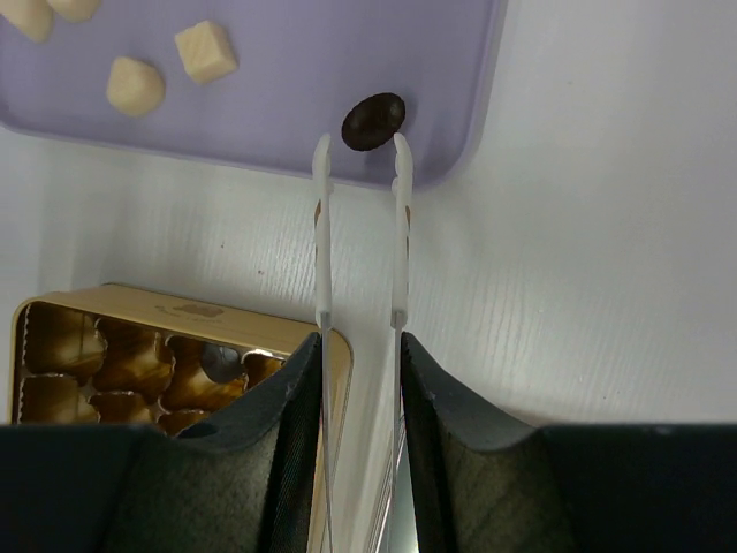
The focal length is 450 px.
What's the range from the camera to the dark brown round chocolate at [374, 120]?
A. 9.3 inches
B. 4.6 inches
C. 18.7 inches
A
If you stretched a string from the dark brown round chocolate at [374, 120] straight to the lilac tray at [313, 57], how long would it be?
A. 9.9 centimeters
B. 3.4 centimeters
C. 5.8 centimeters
C
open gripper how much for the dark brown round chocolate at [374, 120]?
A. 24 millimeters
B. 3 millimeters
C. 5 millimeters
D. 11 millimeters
A
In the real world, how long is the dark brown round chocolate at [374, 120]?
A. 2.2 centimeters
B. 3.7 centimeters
B
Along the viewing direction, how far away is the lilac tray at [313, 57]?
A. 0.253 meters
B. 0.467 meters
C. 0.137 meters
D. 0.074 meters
A
